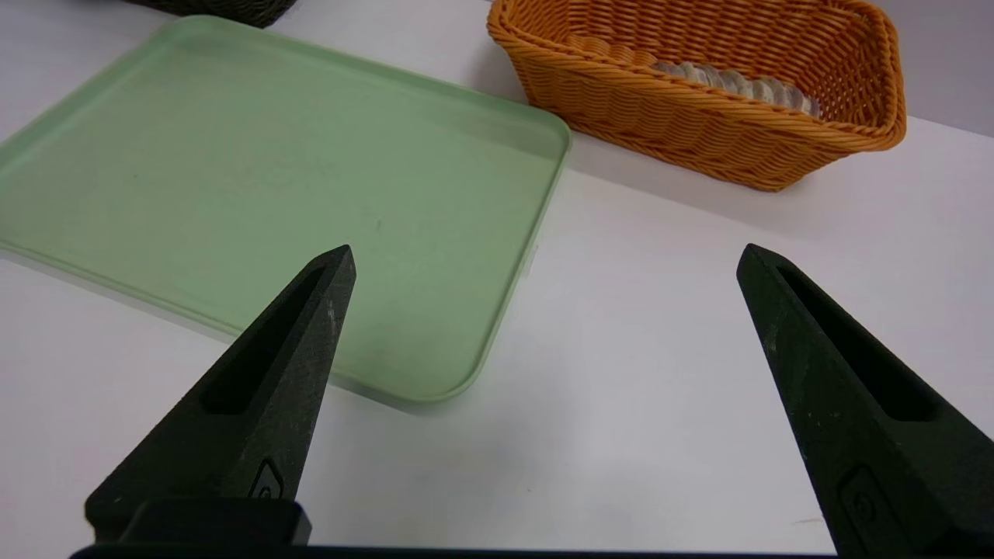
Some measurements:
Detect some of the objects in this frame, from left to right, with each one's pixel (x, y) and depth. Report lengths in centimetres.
1. green plastic tray: [194, 175], 36.5 cm
2. brown wicker basket: [586, 63], 33.6 cm

